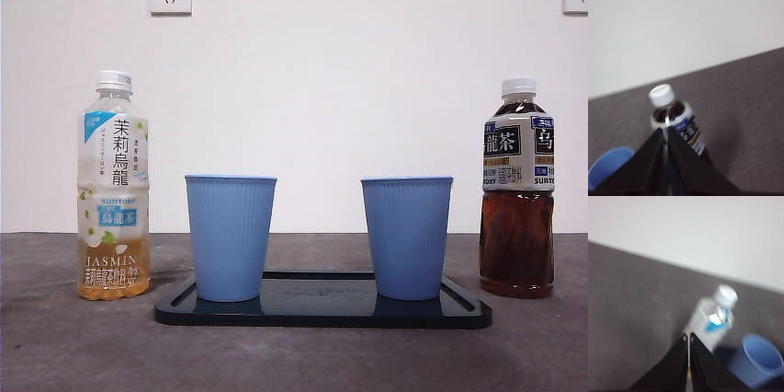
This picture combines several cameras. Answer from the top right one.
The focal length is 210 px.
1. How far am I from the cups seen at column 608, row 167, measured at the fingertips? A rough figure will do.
around 30 cm
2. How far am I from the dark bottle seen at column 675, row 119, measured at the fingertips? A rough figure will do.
around 15 cm
